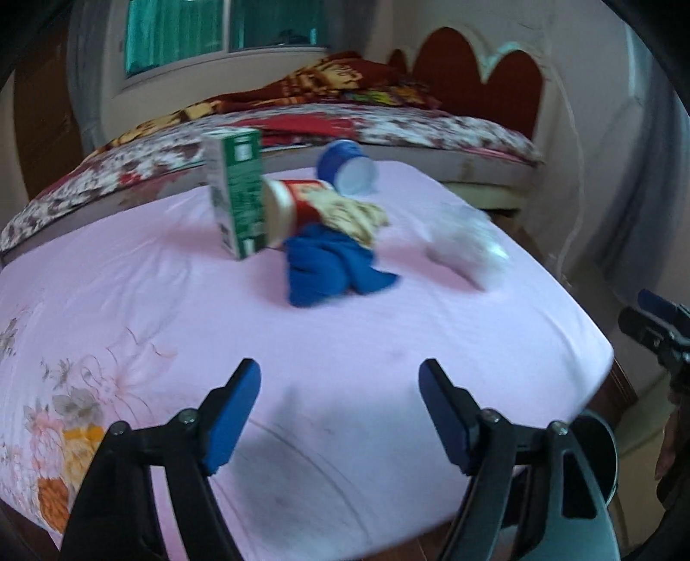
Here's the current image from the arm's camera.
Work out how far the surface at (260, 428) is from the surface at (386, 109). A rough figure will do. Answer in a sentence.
The distance separating the surface at (260, 428) and the surface at (386, 109) is roughly 1.23 m.
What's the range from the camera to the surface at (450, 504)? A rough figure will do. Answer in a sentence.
The estimated depth of the surface at (450, 504) from the camera is 0.11 m.
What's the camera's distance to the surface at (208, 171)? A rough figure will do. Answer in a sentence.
The distance between the camera and the surface at (208, 171) comes out to 0.21 m.
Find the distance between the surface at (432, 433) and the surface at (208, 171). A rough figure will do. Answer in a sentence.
As the crow flies, the surface at (432, 433) to the surface at (208, 171) is 0.28 m.
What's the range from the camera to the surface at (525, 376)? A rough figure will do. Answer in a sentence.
The estimated depth of the surface at (525, 376) from the camera is 0.16 m.
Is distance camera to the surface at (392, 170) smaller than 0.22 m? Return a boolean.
false
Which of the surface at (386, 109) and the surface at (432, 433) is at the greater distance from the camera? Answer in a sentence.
When the surface at (386, 109) and the surface at (432, 433) are compared by camera distance, the farther is the surface at (386, 109).
